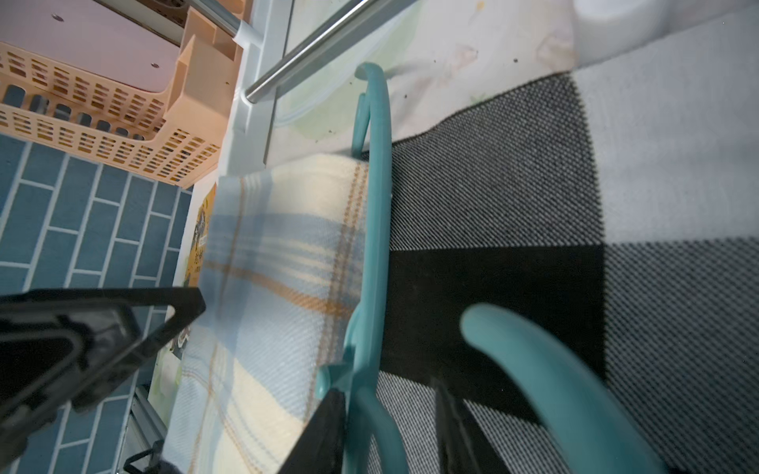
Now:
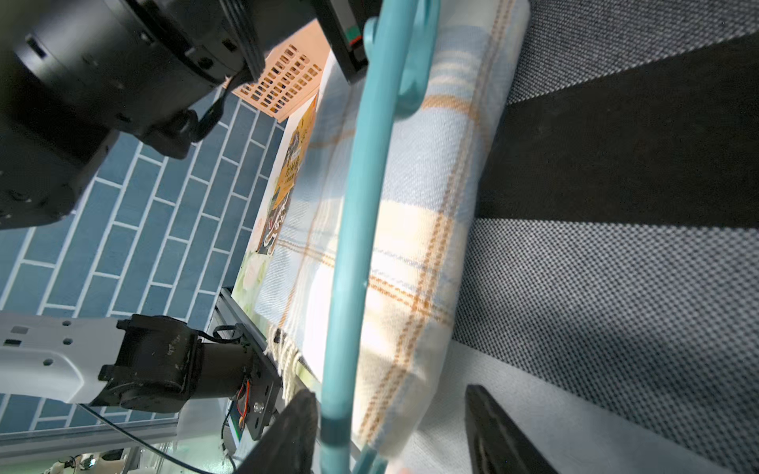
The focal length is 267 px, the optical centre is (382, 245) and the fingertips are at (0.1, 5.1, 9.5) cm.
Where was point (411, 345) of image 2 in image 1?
out of view
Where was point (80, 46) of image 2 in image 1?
out of view
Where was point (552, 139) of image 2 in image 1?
[423, 301]
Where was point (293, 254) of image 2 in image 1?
[199, 386]
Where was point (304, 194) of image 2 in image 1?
[202, 321]
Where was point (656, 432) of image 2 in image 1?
out of view
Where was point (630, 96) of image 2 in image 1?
[476, 275]
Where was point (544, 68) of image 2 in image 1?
[413, 222]
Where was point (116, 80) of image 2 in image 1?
out of view
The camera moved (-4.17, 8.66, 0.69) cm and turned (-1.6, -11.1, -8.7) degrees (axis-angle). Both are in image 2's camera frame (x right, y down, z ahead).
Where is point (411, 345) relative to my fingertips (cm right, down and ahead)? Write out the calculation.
Match in image 1: out of view, so can't triangulate
Depth ≈ 12.9 cm
Right of the camera ≈ 1.4 cm
Down from the camera ≈ 4.5 cm
Offset = (right, down, depth) - fingertips = (1.4, 4.5, 12.9) - (0.1, 5.1, 9.5) = (1.3, -0.6, 3.4) cm
Between the fingers? no
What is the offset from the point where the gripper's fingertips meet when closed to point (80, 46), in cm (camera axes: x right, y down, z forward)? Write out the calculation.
Match in image 1: out of view, so can't triangulate
Depth ≈ 11.0 cm
Right of the camera ≈ -12.5 cm
Down from the camera ≈ -7.7 cm
Offset = (right, down, depth) - fingertips = (-12.5, -7.7, 11.0) - (0.1, 5.1, 9.5) = (-12.6, -12.8, 1.5) cm
Between the fingers? no
